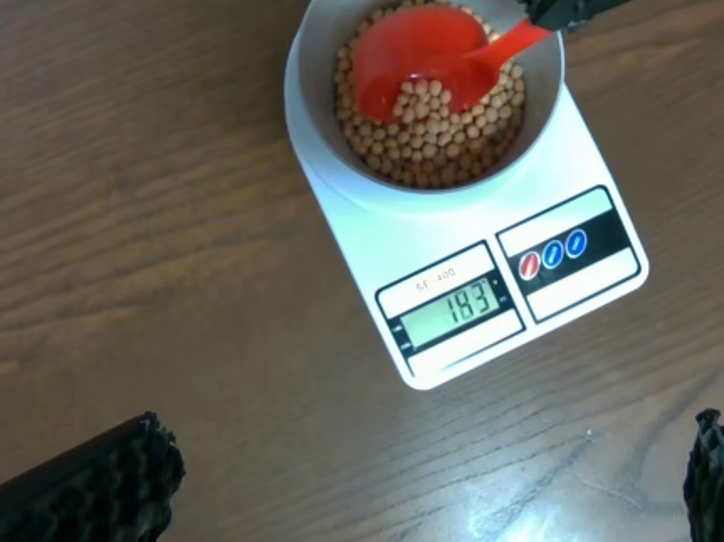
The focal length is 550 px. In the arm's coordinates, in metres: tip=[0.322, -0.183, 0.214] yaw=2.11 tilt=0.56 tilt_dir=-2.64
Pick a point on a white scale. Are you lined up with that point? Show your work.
White scale: at (487, 260)
Where the gripper would land: (425, 365)
Error right in the picture ~ 0.033 m
Error up in the picture ~ 0.056 m
Picture right, in the arm's axes = (cos(yaw), sin(yaw)) = (cos(2.11), sin(2.11)) = (-0.513, 0.858)
Picture up, in the arm's axes = (-sin(yaw), cos(yaw)) = (-0.858, -0.513)
Move = error right * picture right + error up * picture up = 0.033 * (-0.513, 0.858) + 0.056 * (-0.858, -0.513) = (-0.065, 0.000) m
Goal = tip + move = (0.322, -0.183) + (-0.065, 0.000) = (0.257, -0.183) m
Distance to move = sqrt((-0.065)**2 + 0.000**2) = 0.065 m
Lined up (within 0.02 m)? 0.065 >= 0.02, so no
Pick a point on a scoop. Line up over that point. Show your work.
Scoop: at (427, 44)
Where the gripper would land: (425, 365)
Error right in the picture ~ -0.002 m
Error up in the picture ~ 0.135 m
Picture right, in the arm's axes = (cos(yaw), sin(yaw)) = (cos(2.11), sin(2.11)) = (-0.513, 0.858)
Picture up, in the arm's axes = (-sin(yaw), cos(yaw)) = (-0.858, -0.513)
Move = error right * picture right + error up * picture up = -0.002 * (-0.513, 0.858) + 0.135 * (-0.858, -0.513) = (-0.115, -0.071) m
Goal = tip + move = (0.322, -0.183) + (-0.115, -0.071) = (0.207, -0.254) m
Distance to move = sqrt((-0.115)**2 + (-0.071)**2) = 0.135 m
Lined up before moving (within 0.02 m)? 0.135 >= 0.02, so no
